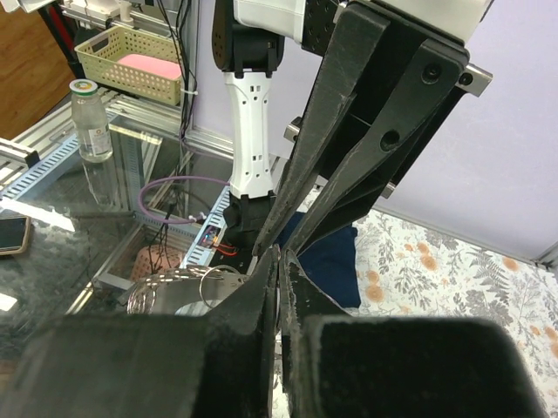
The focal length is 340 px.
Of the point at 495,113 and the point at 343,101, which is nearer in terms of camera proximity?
the point at 343,101

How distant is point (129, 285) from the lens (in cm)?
57.6

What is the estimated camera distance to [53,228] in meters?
0.612

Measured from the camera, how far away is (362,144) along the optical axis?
0.160 m

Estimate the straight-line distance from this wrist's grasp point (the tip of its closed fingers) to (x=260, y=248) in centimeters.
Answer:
2.6

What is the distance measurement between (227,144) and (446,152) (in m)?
0.534

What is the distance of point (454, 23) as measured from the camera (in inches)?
5.56

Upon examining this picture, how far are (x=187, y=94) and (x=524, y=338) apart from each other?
917 mm

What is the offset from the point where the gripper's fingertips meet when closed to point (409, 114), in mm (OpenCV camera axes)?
(58, -63, 2)

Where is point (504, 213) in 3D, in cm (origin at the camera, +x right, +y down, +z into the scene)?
(55.9, 0.2, 85.1)

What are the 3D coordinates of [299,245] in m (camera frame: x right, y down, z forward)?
(0.008, 0.016, 0.166)

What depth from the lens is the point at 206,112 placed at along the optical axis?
34.20 inches

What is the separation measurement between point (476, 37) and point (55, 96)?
2.301m

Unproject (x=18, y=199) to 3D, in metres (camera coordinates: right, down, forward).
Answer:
(-0.496, -0.025, 0.635)

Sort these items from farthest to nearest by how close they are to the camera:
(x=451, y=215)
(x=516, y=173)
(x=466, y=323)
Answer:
(x=451, y=215) → (x=516, y=173) → (x=466, y=323)

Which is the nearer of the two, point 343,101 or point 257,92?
point 343,101

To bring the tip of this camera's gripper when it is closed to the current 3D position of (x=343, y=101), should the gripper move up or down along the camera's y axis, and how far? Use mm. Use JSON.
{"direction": "up", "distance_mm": 71}

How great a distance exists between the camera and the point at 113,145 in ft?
2.599

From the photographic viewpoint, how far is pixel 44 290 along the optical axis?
53.5cm

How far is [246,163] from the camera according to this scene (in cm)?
53.9

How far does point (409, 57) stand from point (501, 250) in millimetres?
950

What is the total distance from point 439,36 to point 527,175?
0.794m

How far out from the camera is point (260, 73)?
0.492m

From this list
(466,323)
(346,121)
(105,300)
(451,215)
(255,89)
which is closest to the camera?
(466,323)

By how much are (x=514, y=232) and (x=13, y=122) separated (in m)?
2.338

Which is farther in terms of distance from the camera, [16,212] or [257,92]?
[16,212]

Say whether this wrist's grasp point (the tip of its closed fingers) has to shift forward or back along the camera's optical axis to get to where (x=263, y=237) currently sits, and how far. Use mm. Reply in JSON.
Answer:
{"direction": "forward", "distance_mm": 20}
